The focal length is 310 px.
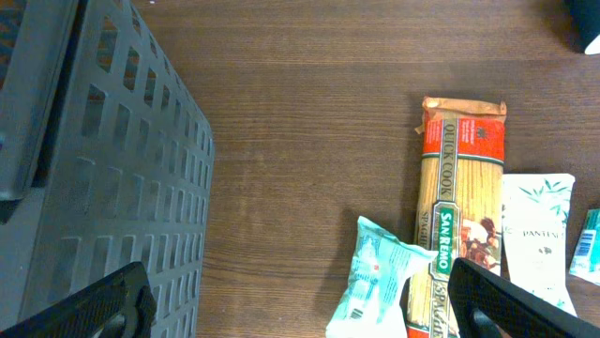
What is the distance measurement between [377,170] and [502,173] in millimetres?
133

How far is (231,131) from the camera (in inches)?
15.53

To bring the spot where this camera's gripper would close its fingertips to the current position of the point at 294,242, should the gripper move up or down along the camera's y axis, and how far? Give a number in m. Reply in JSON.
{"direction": "down", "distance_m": 0.052}

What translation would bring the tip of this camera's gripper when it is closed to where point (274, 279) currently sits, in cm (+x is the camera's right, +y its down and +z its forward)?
(-3.0, 9.3, 25.7)

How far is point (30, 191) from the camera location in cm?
10.7

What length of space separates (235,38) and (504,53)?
0.354 m

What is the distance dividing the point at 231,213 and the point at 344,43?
26.7 cm

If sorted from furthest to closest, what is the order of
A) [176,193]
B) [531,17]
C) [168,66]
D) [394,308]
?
[531,17] → [394,308] → [176,193] → [168,66]

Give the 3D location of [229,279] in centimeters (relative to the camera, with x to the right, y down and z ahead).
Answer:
(-8.4, 12.8, 35.6)

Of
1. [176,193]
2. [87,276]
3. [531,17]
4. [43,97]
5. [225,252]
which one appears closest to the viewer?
[43,97]

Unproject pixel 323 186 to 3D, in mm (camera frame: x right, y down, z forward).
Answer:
(28, 20, 370)

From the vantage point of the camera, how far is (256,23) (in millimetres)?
424

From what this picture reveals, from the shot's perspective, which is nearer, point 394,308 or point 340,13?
point 394,308

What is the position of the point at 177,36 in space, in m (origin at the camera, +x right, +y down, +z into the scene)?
(-0.176, -0.191, 0.431)

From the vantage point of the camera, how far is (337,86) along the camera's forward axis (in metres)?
0.395

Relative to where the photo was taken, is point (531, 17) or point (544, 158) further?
point (531, 17)

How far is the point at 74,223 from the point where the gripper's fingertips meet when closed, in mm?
109

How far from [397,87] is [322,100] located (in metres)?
0.097

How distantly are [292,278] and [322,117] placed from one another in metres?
0.198

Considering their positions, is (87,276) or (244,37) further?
(244,37)

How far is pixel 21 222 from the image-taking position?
106mm

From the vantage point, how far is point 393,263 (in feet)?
1.003

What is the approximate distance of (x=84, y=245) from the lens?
142 mm

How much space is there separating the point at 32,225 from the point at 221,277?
10.76 inches

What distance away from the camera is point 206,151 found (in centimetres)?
35.8

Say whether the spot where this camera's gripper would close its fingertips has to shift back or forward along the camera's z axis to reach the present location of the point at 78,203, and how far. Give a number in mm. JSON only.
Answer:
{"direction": "forward", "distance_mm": 42}

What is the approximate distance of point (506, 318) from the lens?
0.218ft
